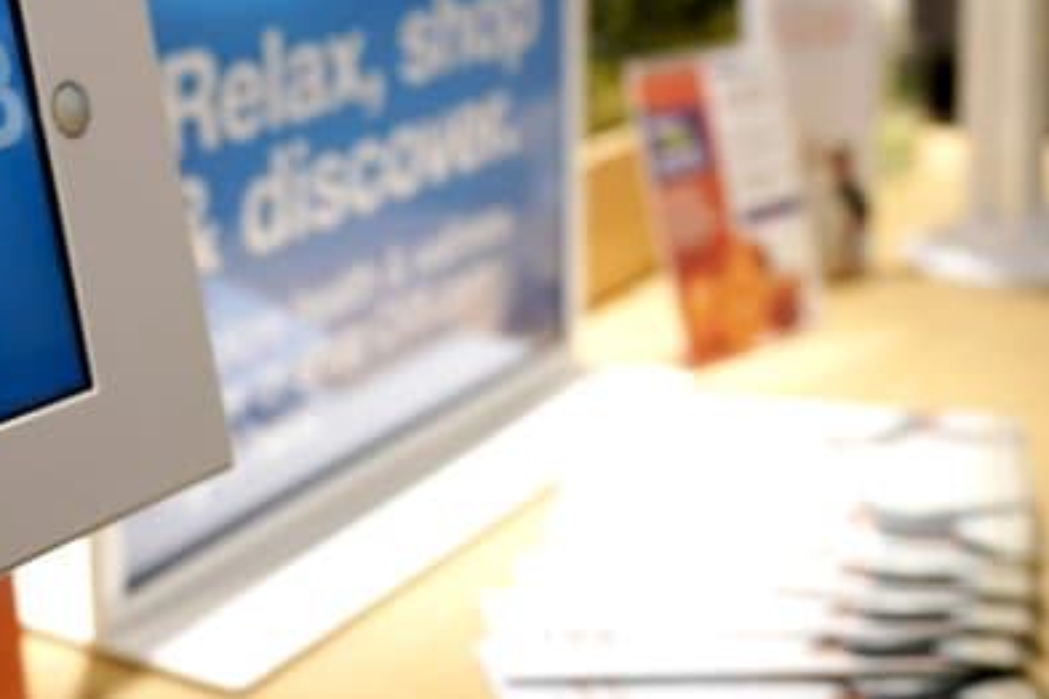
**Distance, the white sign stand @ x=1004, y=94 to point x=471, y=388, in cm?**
52.6 centimeters

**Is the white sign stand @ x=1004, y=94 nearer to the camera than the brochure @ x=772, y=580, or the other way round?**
the brochure

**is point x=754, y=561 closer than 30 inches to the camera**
no

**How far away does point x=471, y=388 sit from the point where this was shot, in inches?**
64.8 inches

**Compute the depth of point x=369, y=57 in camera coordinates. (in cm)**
157.5 centimeters

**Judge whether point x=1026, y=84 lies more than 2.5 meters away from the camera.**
no

